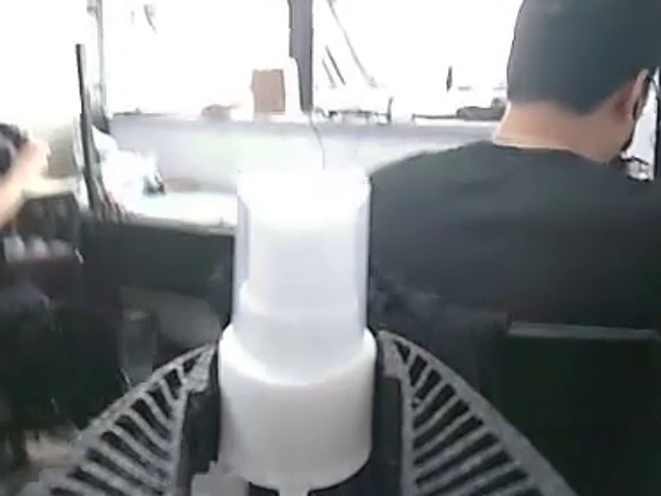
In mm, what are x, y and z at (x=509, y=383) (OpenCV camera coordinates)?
(162, 122, 729)

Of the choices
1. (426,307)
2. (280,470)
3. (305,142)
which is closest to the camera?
(280,470)

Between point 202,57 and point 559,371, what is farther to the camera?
point 202,57

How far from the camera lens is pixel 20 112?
10.094 feet

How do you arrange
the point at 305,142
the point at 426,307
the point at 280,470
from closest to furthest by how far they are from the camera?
the point at 280,470 → the point at 426,307 → the point at 305,142

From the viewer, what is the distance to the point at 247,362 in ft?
0.396

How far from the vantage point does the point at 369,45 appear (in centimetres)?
262.6

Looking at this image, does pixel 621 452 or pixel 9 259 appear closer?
pixel 621 452

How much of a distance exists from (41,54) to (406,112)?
1506 millimetres

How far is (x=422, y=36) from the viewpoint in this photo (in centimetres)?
251.5

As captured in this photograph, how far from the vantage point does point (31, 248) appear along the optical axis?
2185 millimetres

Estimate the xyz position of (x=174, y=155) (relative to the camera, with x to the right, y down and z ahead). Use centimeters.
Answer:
(-60.1, -35.9, 308.4)

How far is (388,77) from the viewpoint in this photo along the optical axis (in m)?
2.602

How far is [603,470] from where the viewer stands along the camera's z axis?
78.3 centimetres

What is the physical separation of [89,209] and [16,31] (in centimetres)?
115.9

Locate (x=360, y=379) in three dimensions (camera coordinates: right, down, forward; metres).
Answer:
(0.005, 0.020, 0.123)

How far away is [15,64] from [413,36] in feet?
5.112

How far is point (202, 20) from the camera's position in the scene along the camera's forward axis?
9.751 ft

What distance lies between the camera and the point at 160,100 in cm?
315.0

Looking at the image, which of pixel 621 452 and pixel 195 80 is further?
pixel 195 80

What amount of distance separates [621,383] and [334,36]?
6.948 feet

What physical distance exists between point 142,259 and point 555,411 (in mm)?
1652

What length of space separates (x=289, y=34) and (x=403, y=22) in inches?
17.15
